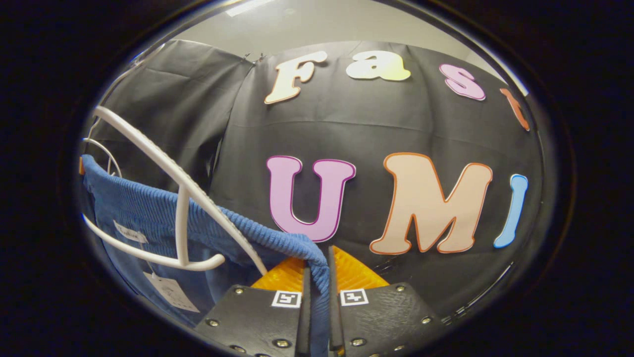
Along the viewing direction, how far away is the point at (321, 126)? Give it in inches. Leave out the unit.
Answer: 17.7
Seen from the camera, which is farther off, the point at (401, 207) or the point at (341, 129)?
Answer: point at (341, 129)
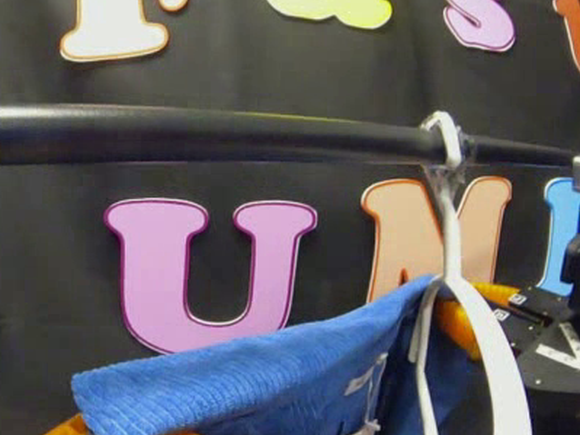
Along the viewing direction, how far away is the point at (117, 147)? Give it in inches. Leave out the unit.
Answer: 4.2
Seen from the camera, which is farther off, the point at (387, 243) or the point at (141, 192)?
Answer: point at (387, 243)
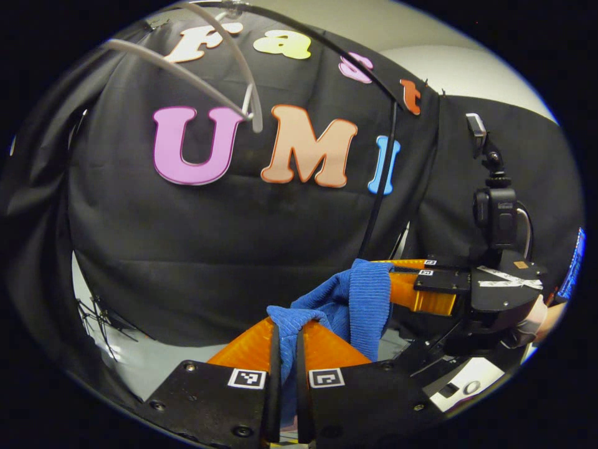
Along the viewing direction, how far away is the point at (308, 91)? Give it in inches. Leave out the unit.
Answer: 21.5
Seen from the camera, which is farther off, the point at (395, 232) or the point at (238, 177)?
Answer: point at (395, 232)
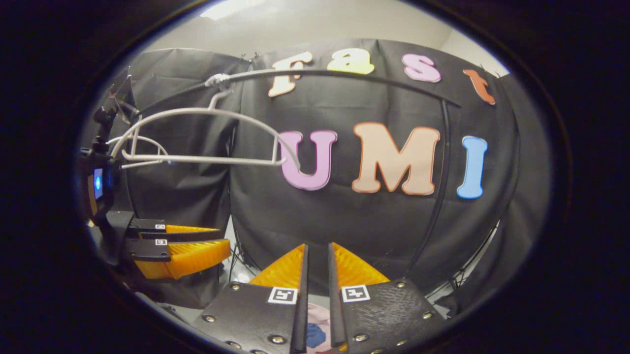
Along the viewing direction, how far away is the point at (374, 262)? Give it in inches. Leave out the unit.
Answer: 24.5
Seen from the camera, which is farther off, the point at (370, 76) or the point at (244, 221)?
Answer: point at (244, 221)
